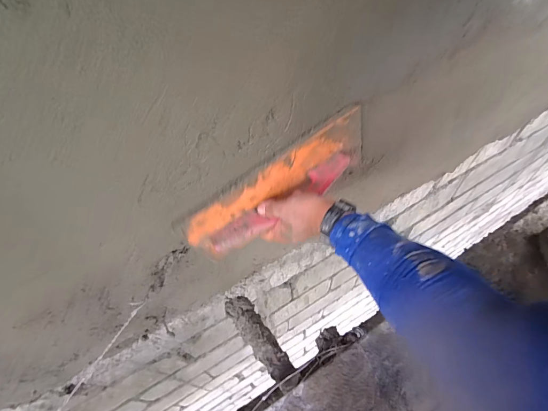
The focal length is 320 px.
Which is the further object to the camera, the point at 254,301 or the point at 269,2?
the point at 254,301

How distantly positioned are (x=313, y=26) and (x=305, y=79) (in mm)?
65

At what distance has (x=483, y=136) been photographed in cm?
93.2

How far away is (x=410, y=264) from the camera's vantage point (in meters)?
0.379

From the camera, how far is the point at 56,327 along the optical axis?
510mm

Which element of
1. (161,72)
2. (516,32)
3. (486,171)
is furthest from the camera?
(486,171)

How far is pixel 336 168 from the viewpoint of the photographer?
0.524m

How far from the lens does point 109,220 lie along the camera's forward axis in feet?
1.342

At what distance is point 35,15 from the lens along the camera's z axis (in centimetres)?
22.8

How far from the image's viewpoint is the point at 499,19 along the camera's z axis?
538 millimetres

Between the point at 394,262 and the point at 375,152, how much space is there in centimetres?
31.2

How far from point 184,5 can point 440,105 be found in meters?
0.568

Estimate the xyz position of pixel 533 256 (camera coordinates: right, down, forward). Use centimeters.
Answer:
(57.1, 11.0, 70.2)

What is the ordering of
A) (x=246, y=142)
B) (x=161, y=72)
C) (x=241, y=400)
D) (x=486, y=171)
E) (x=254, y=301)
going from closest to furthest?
1. (x=161, y=72)
2. (x=246, y=142)
3. (x=254, y=301)
4. (x=486, y=171)
5. (x=241, y=400)

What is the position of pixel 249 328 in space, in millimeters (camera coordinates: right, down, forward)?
(-54, 271, 718)

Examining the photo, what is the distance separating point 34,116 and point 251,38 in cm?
21.8

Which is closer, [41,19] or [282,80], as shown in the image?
[41,19]

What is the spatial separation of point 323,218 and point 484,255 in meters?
0.472

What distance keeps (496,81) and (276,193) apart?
59.1 cm

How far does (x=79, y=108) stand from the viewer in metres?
0.289

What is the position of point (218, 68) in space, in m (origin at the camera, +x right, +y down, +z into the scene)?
(-0.059, -0.148, 0.333)

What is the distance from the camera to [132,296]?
55.9cm

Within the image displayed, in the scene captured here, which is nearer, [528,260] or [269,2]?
[269,2]
